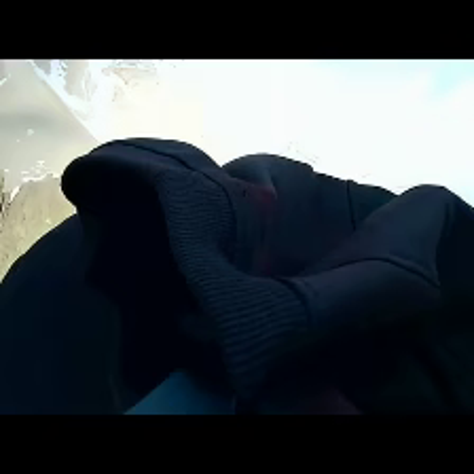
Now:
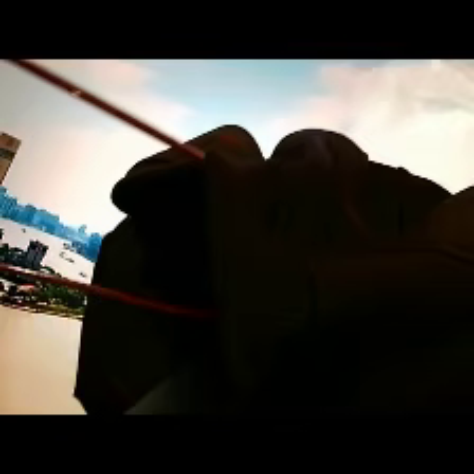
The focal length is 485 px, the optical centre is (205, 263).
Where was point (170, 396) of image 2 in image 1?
on the gripper
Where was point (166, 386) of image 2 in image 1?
on the gripper
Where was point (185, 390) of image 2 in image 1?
on the gripper
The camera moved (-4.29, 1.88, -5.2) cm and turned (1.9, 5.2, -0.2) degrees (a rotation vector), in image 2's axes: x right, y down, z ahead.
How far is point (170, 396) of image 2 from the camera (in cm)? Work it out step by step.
Match in image 1: it moves with the camera, so can't triangulate
Depth ≈ 11.0 cm
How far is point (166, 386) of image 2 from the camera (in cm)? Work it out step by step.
Match in image 1: it moves with the camera, so can't triangulate
Depth ≈ 11.6 cm
